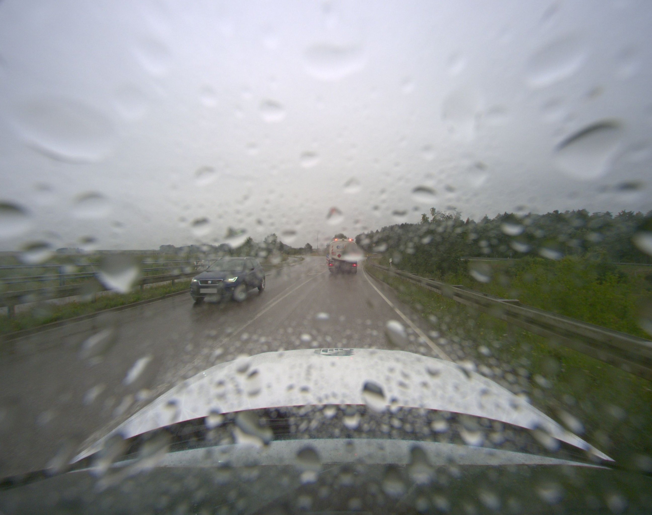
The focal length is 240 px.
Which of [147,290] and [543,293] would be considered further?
[147,290]

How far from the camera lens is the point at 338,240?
816 inches

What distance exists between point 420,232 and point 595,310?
1399cm

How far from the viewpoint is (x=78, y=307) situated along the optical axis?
6.82m

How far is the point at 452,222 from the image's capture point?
17.3 meters

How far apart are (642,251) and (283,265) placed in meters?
102

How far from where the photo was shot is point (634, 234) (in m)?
71.2

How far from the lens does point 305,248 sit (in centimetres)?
2063

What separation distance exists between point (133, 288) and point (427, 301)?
10.8 meters

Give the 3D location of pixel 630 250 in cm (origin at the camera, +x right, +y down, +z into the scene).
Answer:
(8707, -152, 7073)

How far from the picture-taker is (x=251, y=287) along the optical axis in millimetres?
9372

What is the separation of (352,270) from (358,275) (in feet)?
2.07

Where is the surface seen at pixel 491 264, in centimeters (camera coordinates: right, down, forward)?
(4460, 233, 6741)

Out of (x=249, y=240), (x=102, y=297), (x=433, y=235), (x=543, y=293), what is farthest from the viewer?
(x=249, y=240)

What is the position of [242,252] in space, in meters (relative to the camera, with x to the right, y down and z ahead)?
(-16.88, -0.69, 47.00)

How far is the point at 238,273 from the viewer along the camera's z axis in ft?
29.3

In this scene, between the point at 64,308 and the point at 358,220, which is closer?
the point at 64,308

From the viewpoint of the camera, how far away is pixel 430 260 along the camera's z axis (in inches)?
718

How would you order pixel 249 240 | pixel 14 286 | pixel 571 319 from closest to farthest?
1. pixel 571 319
2. pixel 14 286
3. pixel 249 240

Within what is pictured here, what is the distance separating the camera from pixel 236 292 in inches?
342

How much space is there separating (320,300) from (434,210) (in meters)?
13.4

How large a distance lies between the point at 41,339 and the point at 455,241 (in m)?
19.3

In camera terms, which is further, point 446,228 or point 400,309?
point 446,228
